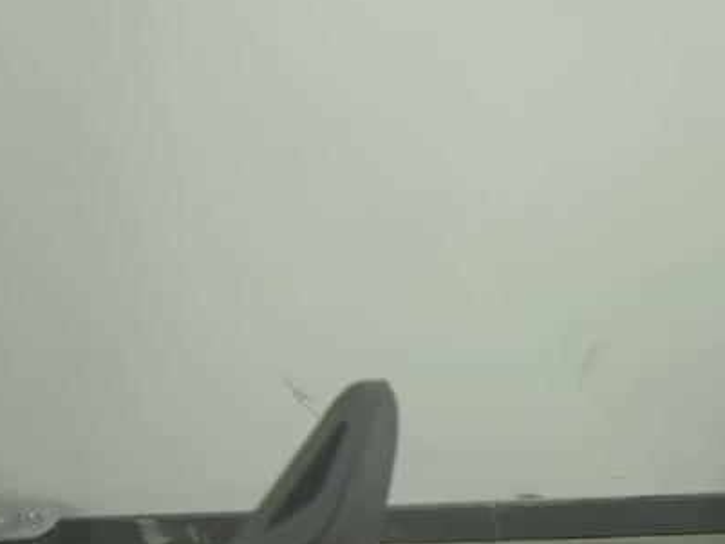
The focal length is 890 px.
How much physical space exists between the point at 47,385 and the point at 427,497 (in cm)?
38.1

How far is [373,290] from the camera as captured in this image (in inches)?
31.16

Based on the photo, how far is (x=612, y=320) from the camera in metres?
0.74

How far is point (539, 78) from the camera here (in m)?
0.68

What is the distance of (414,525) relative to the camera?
2.877 feet

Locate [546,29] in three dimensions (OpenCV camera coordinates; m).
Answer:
(0.132, -0.170, 0.666)

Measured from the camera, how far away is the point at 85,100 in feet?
2.61

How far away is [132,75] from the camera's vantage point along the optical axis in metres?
0.78

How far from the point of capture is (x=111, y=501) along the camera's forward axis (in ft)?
3.19

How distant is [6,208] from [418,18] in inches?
15.85

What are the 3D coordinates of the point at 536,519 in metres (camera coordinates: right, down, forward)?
(0.165, 0.237, 0.840)

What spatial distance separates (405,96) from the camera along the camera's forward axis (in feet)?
2.35

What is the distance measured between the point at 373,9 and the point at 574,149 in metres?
0.17

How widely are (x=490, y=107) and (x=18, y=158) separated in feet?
1.31

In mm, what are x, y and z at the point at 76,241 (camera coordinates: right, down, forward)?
(-242, -22, 854)

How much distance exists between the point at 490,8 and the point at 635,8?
0.10m

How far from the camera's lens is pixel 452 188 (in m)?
0.73

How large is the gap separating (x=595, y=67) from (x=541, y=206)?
0.366 feet
